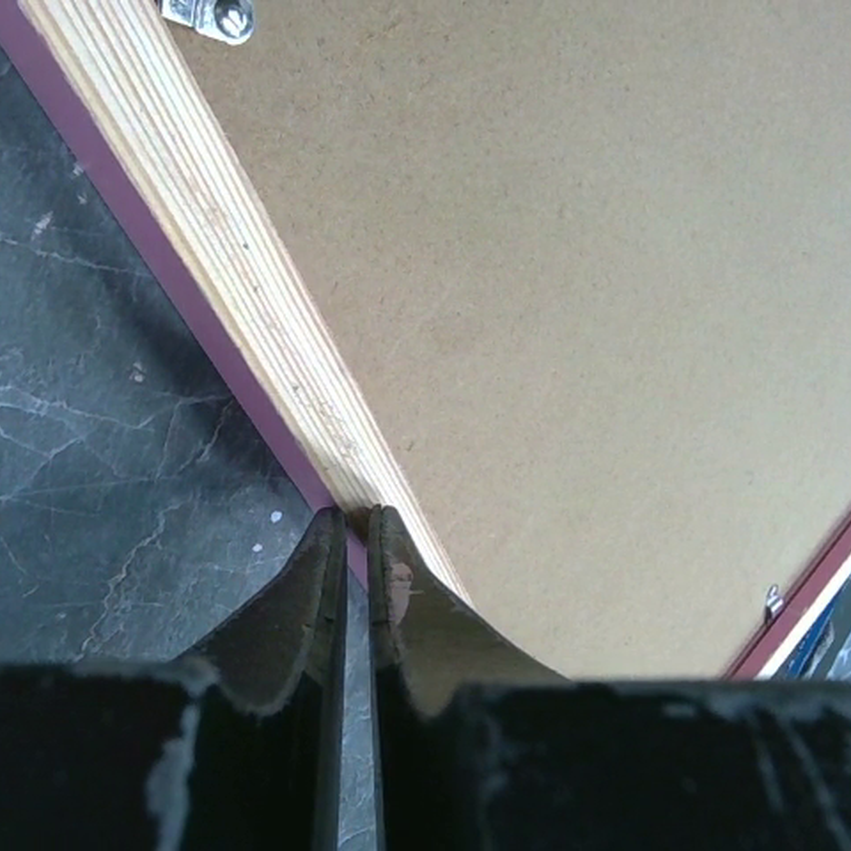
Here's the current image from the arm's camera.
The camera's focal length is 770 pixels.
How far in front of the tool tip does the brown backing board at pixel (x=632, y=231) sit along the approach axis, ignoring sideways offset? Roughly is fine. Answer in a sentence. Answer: The axial distance from the jaws to the brown backing board at pixel (x=632, y=231) is 84 mm.
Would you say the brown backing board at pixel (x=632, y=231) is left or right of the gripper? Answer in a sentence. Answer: From the hand's current position, the brown backing board at pixel (x=632, y=231) is to the right.
